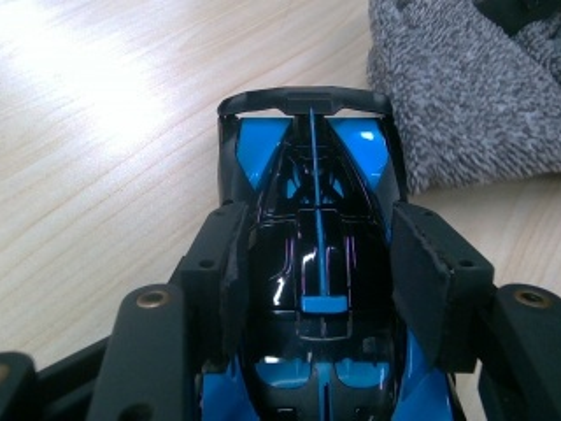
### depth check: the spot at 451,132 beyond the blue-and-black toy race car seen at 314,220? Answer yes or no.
yes

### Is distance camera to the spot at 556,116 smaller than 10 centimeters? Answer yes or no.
no

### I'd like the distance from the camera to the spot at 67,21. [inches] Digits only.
9.3

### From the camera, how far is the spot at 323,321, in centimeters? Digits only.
8.5

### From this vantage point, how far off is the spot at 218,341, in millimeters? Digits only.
72

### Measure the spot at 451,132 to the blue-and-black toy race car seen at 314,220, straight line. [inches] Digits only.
2.5

